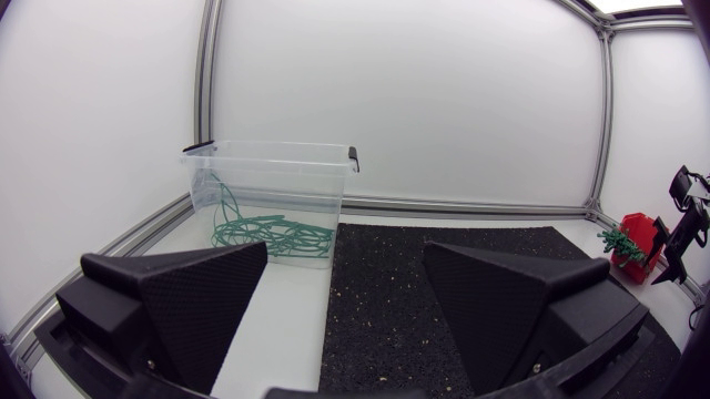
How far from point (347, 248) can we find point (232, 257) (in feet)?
1.205

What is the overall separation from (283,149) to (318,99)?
18.7 cm

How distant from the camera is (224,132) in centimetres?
61.7

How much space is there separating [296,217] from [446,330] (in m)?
0.253

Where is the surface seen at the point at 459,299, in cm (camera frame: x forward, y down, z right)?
(7.4, 4.1, 4.0)

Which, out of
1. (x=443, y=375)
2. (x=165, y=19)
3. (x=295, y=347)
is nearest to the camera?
(x=443, y=375)

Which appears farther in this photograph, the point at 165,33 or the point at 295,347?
the point at 165,33

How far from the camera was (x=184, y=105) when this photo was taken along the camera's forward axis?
19.95 inches

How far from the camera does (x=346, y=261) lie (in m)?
0.392

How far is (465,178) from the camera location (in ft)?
2.078

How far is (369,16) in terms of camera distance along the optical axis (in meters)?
0.526

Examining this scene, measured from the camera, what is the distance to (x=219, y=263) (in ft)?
0.223

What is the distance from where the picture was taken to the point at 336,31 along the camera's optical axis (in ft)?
1.774

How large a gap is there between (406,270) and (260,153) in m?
0.349

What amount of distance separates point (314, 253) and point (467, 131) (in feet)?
1.627

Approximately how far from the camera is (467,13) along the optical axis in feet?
1.658

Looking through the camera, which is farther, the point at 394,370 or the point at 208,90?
the point at 208,90

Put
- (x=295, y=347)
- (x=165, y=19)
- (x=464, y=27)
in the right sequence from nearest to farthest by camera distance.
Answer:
1. (x=295, y=347)
2. (x=165, y=19)
3. (x=464, y=27)

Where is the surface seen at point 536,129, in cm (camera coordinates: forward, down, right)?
(58.4, -15.5, 57.7)

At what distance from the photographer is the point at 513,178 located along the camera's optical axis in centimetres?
62.8

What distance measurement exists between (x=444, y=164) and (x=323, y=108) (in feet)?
1.125

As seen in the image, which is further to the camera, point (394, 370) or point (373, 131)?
point (373, 131)

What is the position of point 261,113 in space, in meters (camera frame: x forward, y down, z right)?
(0.603, -0.172, -0.212)
